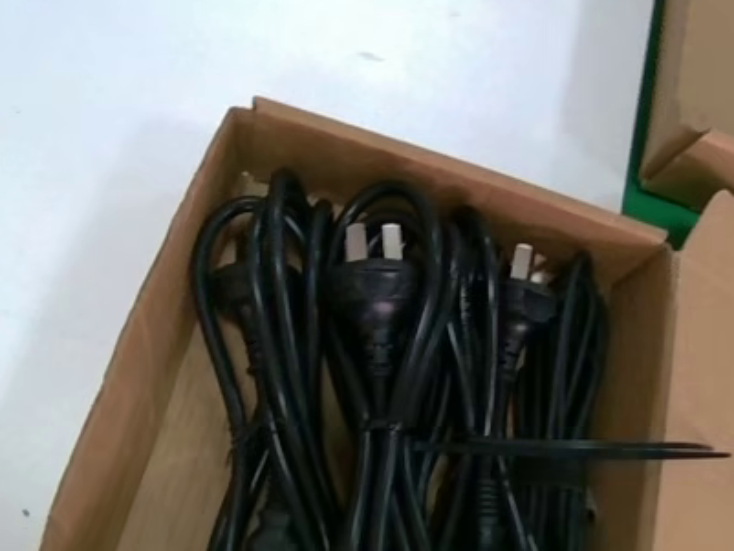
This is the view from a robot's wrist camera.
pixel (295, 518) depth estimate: 25 cm
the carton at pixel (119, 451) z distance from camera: 25 cm
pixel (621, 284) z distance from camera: 32 cm
